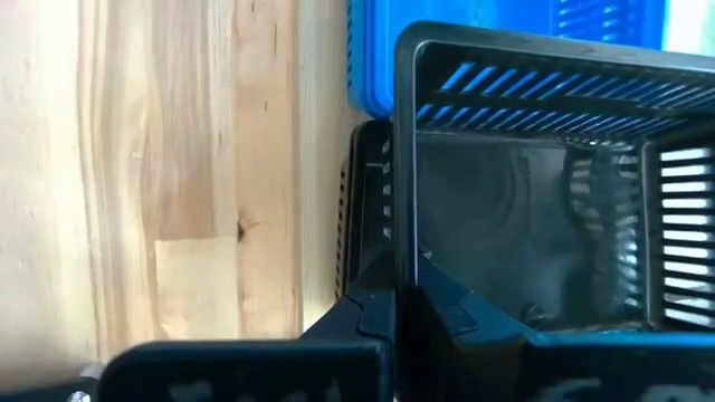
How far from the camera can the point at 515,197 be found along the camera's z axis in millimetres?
179

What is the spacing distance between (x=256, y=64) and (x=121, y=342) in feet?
0.598

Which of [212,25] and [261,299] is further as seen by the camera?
[261,299]

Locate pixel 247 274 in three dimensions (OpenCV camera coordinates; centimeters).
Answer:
(-7.5, 4.6, 23.3)

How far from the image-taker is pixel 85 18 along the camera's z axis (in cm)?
18.6

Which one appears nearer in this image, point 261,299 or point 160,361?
point 160,361

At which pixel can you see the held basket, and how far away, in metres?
(525, 191), 0.180 metres

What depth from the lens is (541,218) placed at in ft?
0.595

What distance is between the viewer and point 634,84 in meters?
0.127

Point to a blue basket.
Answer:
(369,56)

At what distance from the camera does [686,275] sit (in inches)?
7.20

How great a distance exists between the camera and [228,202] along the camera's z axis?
22.4 centimetres

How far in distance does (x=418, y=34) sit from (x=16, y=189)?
213 mm

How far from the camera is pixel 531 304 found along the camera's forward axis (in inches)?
7.03

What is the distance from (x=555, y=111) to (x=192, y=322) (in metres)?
0.229

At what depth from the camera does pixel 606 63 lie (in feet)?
0.369

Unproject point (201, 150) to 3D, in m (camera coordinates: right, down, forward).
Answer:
(-0.096, -0.031, 0.214)
